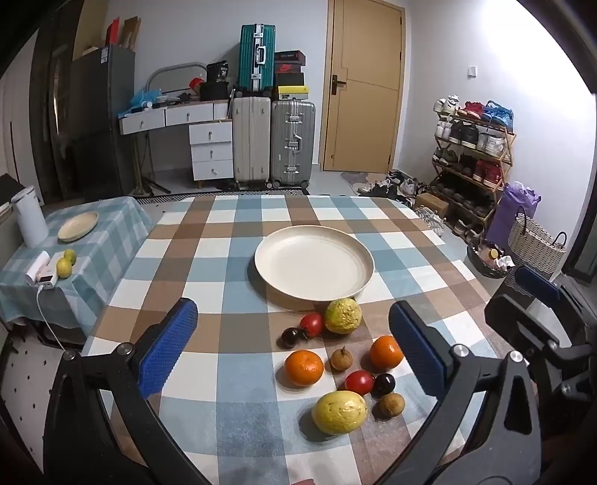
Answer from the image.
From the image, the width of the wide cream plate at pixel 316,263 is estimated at 19.9 centimeters.
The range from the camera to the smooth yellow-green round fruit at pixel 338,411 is 15.3 centimeters.
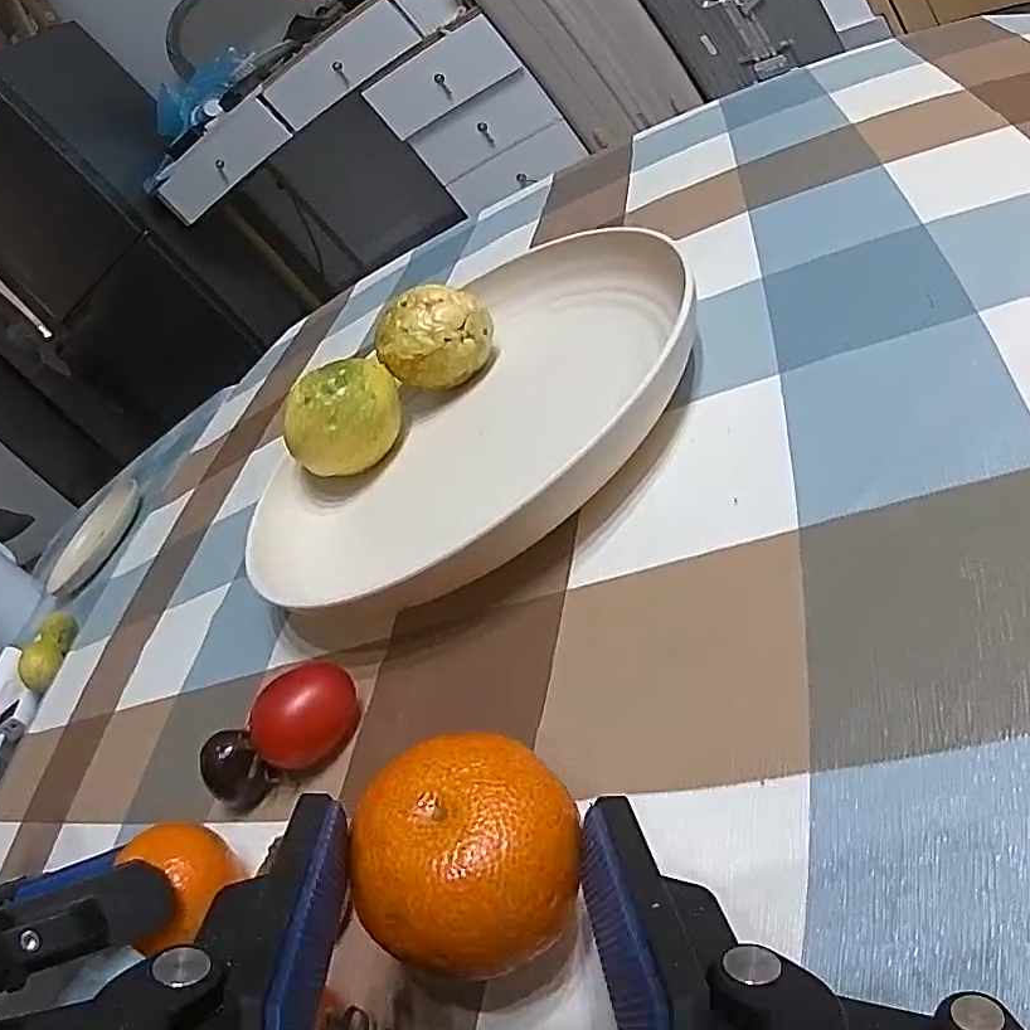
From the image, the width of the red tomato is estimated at 3.5 centimeters.
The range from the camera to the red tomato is 21.9 centimeters.
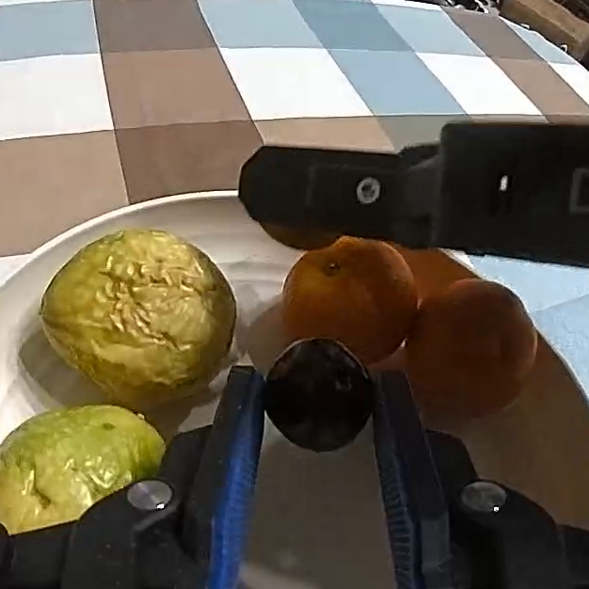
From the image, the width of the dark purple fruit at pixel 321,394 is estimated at 2.5 centimeters.
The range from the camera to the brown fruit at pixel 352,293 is 16.3 centimeters.
